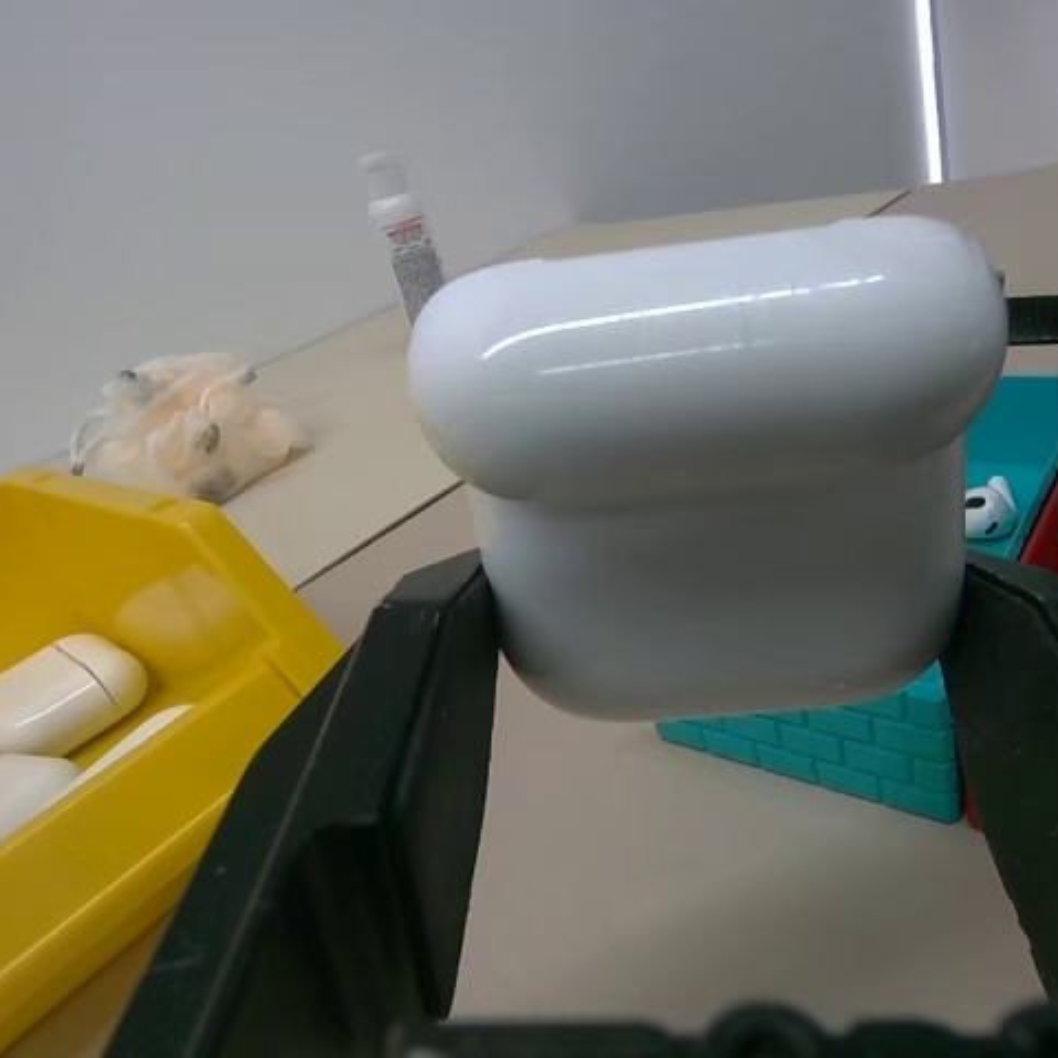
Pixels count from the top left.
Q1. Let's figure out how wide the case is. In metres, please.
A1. ~0.047 m

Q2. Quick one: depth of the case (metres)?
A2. ~0.070 m

